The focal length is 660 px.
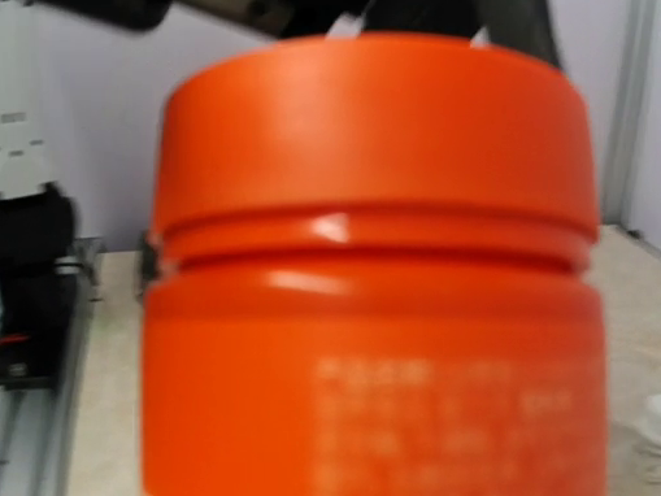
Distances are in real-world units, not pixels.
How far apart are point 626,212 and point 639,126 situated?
133mm

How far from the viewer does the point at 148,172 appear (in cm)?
79.3

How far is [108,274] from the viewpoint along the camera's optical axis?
2.350 feet

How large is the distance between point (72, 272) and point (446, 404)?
27.39 inches

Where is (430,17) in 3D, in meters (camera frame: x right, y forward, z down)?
(0.022, 0.144, -0.052)

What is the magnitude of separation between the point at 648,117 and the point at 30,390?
854 millimetres

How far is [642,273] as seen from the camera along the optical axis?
77.2 centimetres

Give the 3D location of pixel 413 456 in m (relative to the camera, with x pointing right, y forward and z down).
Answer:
(0.008, 0.061, 0.020)

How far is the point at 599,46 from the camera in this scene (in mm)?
872

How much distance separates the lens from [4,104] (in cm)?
46.9

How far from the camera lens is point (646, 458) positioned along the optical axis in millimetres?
430

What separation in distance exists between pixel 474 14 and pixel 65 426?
44.8 cm

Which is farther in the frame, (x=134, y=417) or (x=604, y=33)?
(x=604, y=33)

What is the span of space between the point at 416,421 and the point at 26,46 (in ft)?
1.629

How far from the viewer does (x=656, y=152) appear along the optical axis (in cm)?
87.6

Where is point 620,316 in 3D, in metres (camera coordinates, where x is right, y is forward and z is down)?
(0.308, 0.667, 0.073)

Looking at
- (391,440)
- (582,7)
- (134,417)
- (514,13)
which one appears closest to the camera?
(391,440)

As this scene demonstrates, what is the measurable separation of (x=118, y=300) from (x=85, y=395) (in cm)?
16.3

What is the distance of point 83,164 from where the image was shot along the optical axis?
0.769 m

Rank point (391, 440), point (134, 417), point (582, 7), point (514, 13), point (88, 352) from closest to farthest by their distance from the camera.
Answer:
point (391, 440) < point (514, 13) < point (134, 417) < point (88, 352) < point (582, 7)

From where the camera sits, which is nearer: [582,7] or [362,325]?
[362,325]

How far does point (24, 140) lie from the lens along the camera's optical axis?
0.488 metres

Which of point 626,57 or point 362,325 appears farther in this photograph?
point 626,57
